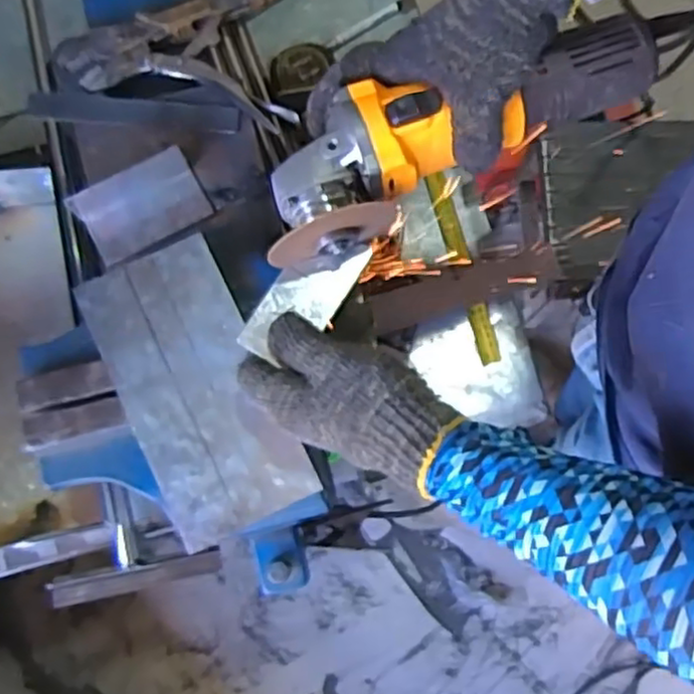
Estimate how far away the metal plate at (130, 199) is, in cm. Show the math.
Edge pixels: (89, 234), (197, 177)
Actual span ≈ 10.2 cm
Span in the image = √((197 - 89)² + (234 - 177)²) = 122 px
Focal length ≈ 710 px
Distance from the camera = focal length · actual span / span in the image = 710 · 10.2 / 122 = 59.4 cm
